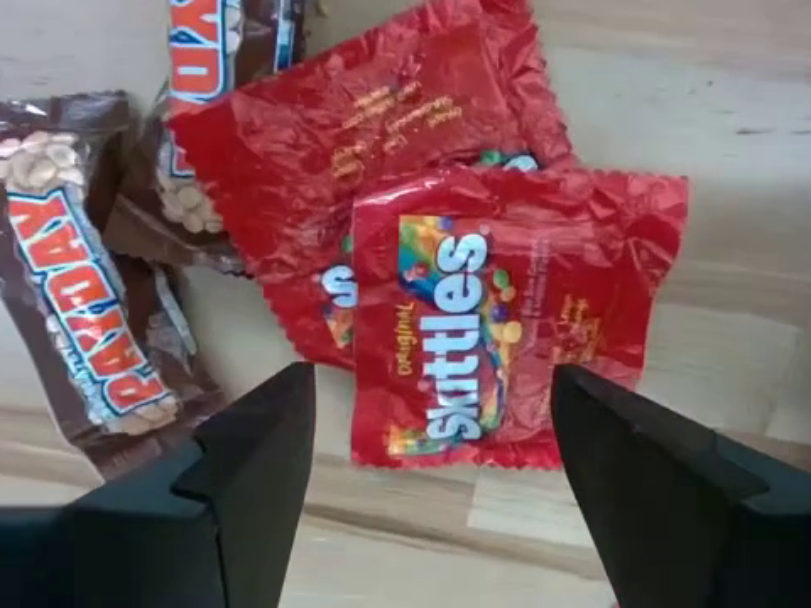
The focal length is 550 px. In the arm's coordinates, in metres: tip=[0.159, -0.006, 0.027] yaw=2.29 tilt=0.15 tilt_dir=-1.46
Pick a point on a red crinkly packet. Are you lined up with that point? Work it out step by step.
Red crinkly packet: pixel (512, 260)
Spot straight below the gripper: (452, 353)
Gap right in the picture ≈ 0.013 m
Gap up in the picture ≈ 0.024 m
Picture right, in the arm's axes = (cos(yaw), sin(yaw)) = (cos(2.29), sin(2.29)) = (-0.659, 0.752)
Picture up, in the arm's axes = (-sin(yaw), cos(yaw)) = (-0.752, -0.659)
Move = gap right × picture right + gap up × picture up = 0.013 × (-0.659, 0.752) + 0.024 × (-0.752, -0.659) = (-0.027, -0.006) m
New position = tip + move = (0.159, -0.006) + (-0.027, -0.006) = (0.132, -0.012) m
Distance to move = √((-0.027)² + (-0.006)²) = 0.028 m
Lined up (within 0.02 m)? 0.028 ≥ 0.02, so no
